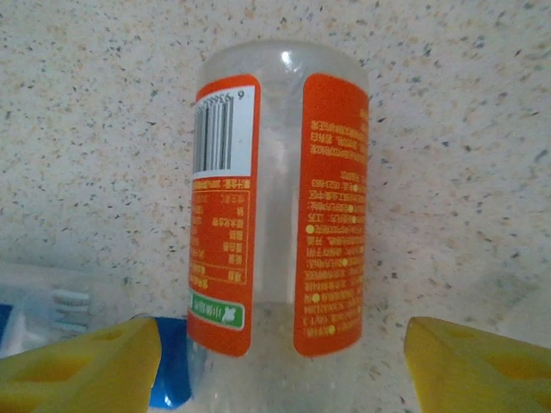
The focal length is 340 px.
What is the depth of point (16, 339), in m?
0.11
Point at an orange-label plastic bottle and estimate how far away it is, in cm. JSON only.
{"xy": [277, 216], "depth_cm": 8.7}
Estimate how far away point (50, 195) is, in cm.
18.1
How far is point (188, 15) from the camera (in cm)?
17.7
